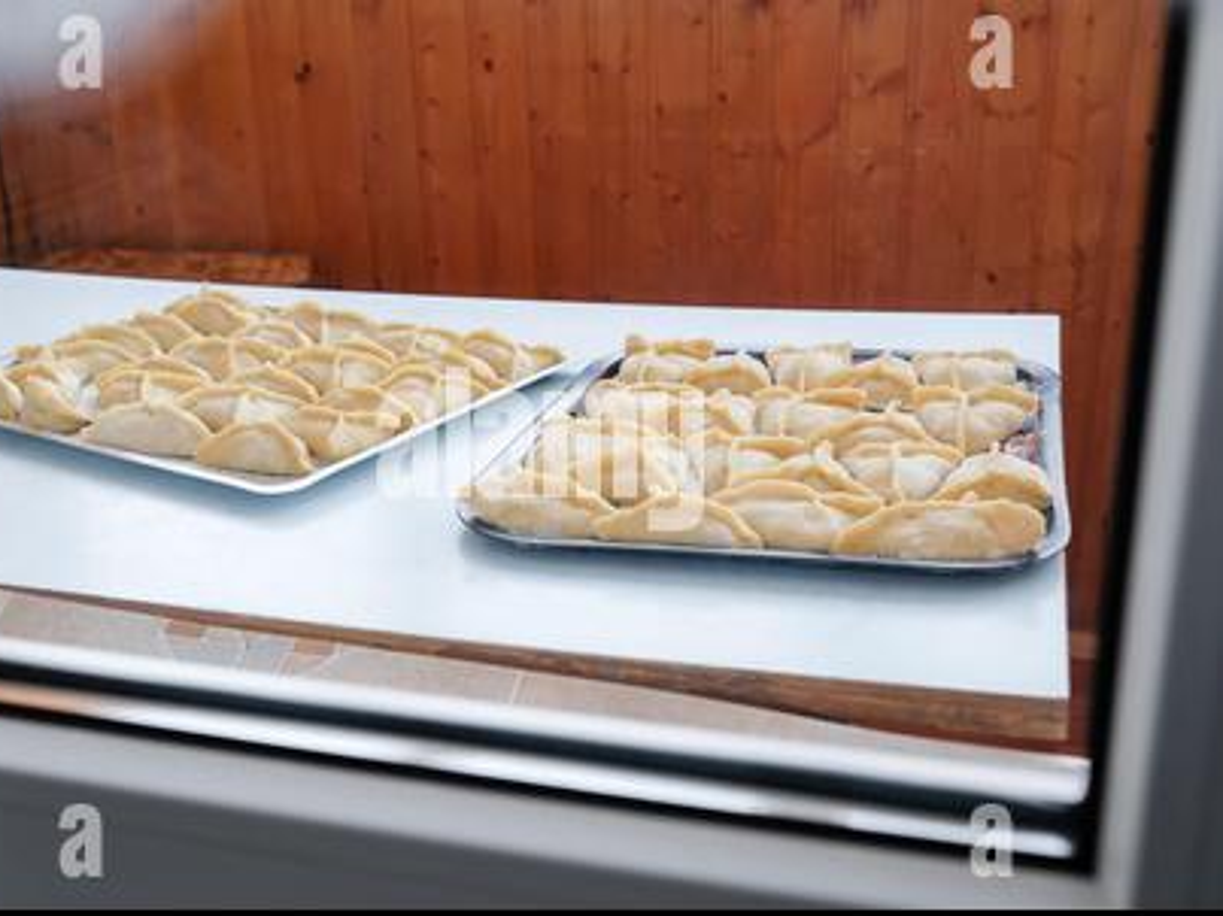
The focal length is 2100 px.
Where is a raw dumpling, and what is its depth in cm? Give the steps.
Position in the image: (945, 532)
Opposite edges: (839, 538), (1045, 526)
Apparent size = √((1045 - 839)² + (538 - 526)²) = 206 px
True size ≈ 10.4 cm
Distance = focal length · true size / apparent size = 2100 · 10.4 / 206 = 106.0 cm
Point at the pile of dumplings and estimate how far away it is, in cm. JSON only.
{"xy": [244, 380], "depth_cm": 130.1}
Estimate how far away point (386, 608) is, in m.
1.053
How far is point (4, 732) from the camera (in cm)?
90.4
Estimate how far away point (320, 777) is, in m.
0.877
